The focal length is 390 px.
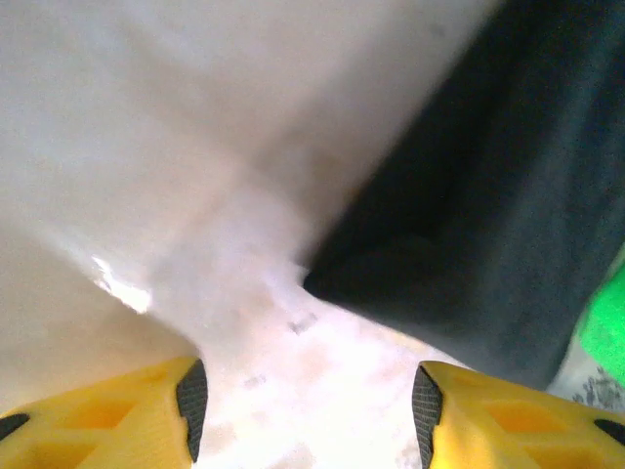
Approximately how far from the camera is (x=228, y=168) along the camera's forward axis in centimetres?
7.3

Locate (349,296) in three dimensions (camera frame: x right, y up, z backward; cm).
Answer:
(1.1, -1.5, -10.1)

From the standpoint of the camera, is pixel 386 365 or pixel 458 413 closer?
pixel 458 413

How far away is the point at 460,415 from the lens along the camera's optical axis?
0.217 ft

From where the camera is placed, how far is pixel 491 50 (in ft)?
0.30

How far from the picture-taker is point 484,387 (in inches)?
2.92

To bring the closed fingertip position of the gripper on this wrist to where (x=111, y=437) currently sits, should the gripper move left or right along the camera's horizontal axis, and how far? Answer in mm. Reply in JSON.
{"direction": "left", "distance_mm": 30}

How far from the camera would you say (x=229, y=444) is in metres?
0.12

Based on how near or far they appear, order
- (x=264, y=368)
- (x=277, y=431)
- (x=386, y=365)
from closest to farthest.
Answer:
(x=264, y=368) → (x=277, y=431) → (x=386, y=365)

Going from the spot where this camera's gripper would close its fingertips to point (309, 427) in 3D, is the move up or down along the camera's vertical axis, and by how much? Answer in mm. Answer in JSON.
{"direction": "down", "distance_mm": 43}

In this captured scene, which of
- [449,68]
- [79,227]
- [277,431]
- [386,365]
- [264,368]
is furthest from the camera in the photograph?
[386,365]

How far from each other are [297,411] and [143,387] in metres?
0.08

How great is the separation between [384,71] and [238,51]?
35 millimetres

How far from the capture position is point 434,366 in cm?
8.4

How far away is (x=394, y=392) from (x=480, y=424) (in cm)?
14.1

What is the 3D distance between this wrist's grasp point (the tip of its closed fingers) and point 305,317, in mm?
22

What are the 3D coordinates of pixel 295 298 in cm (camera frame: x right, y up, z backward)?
(-0.3, -1.7, -10.6)

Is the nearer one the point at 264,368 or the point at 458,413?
the point at 458,413

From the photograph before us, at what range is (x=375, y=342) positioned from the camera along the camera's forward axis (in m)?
0.15

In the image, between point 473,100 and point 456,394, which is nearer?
point 456,394

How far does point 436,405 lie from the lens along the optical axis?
0.257 feet

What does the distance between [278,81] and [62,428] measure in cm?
6.8

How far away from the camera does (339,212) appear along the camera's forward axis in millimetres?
97

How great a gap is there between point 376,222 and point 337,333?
4.6cm

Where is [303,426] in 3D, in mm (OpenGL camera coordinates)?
(-1, -75, -151)

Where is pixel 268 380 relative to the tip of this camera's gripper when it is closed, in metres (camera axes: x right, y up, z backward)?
(-0.013, -0.010, -0.025)

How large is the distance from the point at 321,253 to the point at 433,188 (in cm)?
3.4
